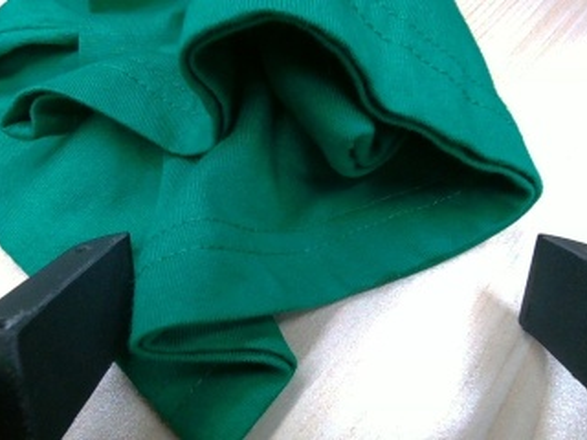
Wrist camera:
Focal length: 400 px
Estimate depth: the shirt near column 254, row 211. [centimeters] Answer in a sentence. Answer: The distance between the lens and the shirt near column 254, row 211 is 8.6 cm.
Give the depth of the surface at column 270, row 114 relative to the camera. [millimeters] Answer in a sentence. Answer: The depth of the surface at column 270, row 114 is 98 mm.
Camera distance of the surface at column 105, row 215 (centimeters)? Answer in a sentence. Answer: Measured from the camera, the surface at column 105, row 215 is 9.4 cm away.
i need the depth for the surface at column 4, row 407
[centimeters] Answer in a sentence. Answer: The surface at column 4, row 407 is at a depth of 5.2 cm.
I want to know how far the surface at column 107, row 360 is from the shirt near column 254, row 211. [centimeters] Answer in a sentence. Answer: Measured point to point, the surface at column 107, row 360 and the shirt near column 254, row 211 are 4.0 cm apart.
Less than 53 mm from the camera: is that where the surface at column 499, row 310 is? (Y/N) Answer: N
